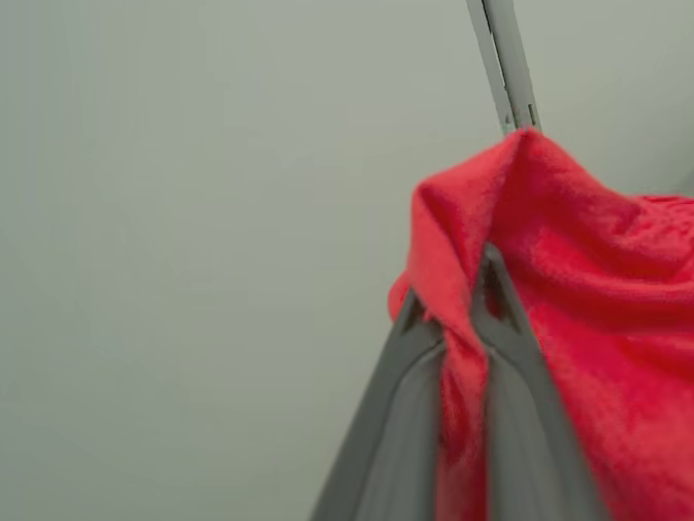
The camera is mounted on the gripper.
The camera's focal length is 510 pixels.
The depth at the spot at (353, 291) is 23.6 inches.
Taking depth into account, the spot at (480, 137) and the spot at (337, 231) are 9.5 inches apart.
Out of the spot at (480, 137) and the spot at (122, 440), closest to the camera is the spot at (122, 440).
From where the picture was taken, the spot at (337, 231) is about 22.6 inches away.
The camera is separated from the spot at (692, 123) by 35.4 inches.
The 3D distance between the spot at (645, 72) and the spot at (692, 123) comes to 8.3 inches.
The spot at (319, 388) has a depth from the camera of 23.7 inches.
